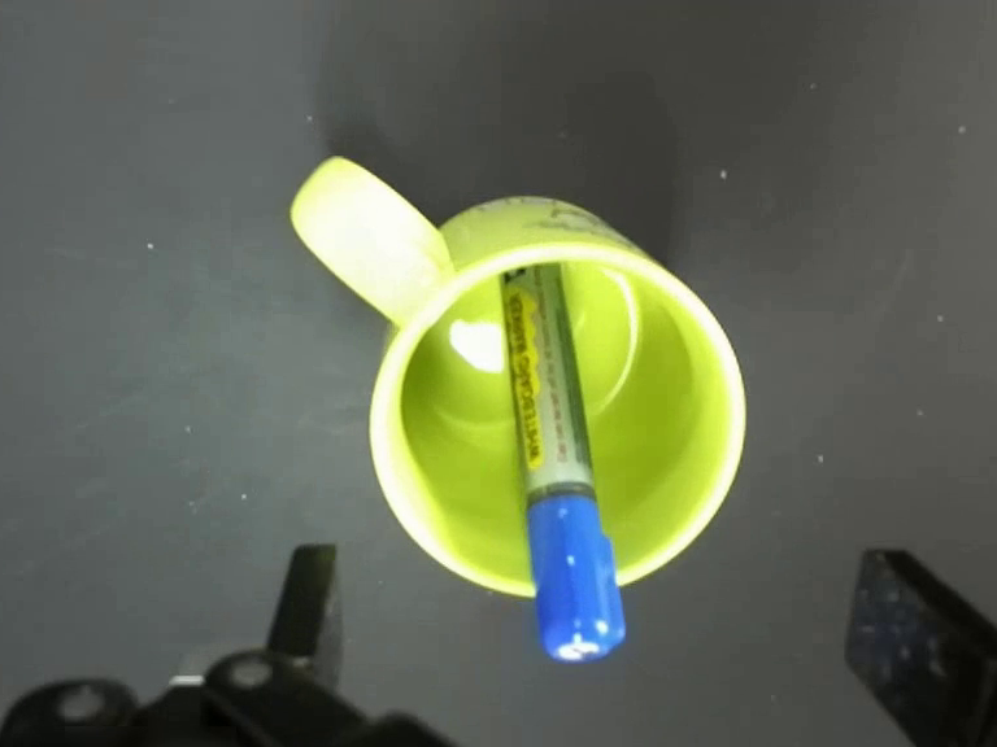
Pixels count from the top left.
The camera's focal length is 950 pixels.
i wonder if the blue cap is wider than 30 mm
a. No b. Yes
a.
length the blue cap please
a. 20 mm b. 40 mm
b.
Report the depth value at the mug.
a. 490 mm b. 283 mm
b.
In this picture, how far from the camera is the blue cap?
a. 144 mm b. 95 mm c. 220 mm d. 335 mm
c.
